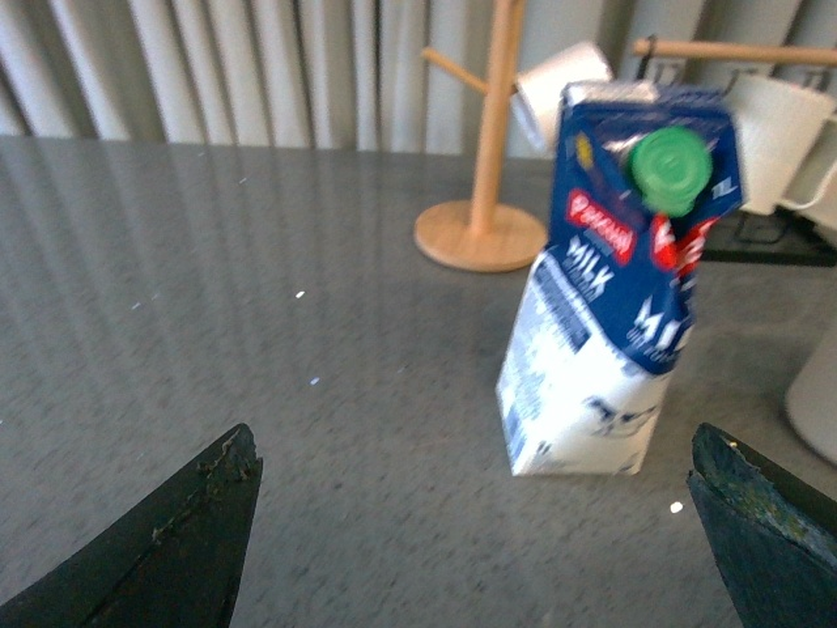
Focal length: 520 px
* **side shift to align with the wooden mug tree near (478, 234) (centimeters; positive means right):** +4.8
* **tool-frame planar TCP move to the small white cup near (536, 104) (centimeters; positive means right and down):** +8.4, -1.4
* **end effector approach offset of the wooden mug tree near (478, 234) (centimeters):** 39.2
* **the small white cup near (536, 104) distance from lens (centimeters):** 40.4
